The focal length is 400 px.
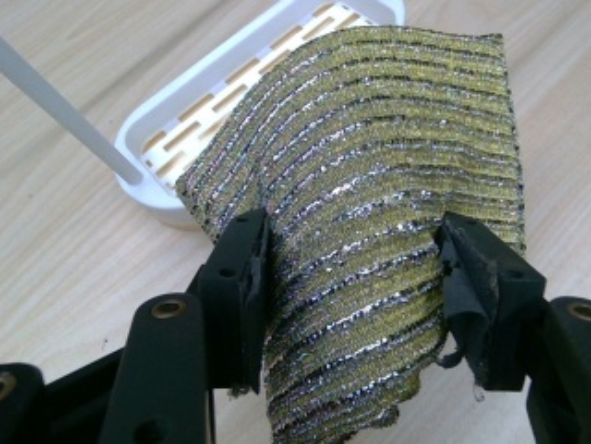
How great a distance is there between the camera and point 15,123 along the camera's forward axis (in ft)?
0.789

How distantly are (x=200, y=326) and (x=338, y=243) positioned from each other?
3.4 cm

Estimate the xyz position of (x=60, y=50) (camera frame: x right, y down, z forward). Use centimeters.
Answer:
(-14.7, -10.7, 25.7)

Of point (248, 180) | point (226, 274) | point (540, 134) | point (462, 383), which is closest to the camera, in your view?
point (226, 274)

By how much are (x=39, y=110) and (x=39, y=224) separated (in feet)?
0.245

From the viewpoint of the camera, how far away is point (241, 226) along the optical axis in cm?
9.3

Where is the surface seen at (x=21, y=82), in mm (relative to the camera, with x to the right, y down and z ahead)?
(-79, -40, 120)

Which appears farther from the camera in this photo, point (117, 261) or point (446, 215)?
point (117, 261)

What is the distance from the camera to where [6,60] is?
113 mm

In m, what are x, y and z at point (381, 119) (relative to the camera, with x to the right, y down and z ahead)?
(0.021, -0.024, 0.094)

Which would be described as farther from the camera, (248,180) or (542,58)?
(542,58)

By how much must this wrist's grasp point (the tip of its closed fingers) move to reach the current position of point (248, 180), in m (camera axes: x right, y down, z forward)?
(-0.029, -0.019, 0.001)

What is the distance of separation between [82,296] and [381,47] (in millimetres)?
174

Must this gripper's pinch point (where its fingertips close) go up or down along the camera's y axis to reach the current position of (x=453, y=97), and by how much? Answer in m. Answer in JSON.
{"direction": "up", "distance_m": 0.040}

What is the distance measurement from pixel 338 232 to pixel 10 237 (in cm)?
20.0

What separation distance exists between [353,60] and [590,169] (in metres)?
0.148

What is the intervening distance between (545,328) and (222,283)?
0.188 ft

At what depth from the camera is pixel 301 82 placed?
10.1 centimetres

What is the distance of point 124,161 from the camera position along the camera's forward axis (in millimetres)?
169

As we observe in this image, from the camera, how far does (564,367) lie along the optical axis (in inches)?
2.30

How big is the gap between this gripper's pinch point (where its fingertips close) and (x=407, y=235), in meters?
0.029

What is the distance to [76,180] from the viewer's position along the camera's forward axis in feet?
0.721

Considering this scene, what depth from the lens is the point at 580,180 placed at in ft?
0.582

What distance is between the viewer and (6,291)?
0.663 feet

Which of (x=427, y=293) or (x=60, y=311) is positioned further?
(x=60, y=311)

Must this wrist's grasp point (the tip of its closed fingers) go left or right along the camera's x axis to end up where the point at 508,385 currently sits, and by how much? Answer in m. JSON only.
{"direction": "right", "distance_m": 0.025}

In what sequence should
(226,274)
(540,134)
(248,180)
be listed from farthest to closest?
(540,134) → (248,180) → (226,274)
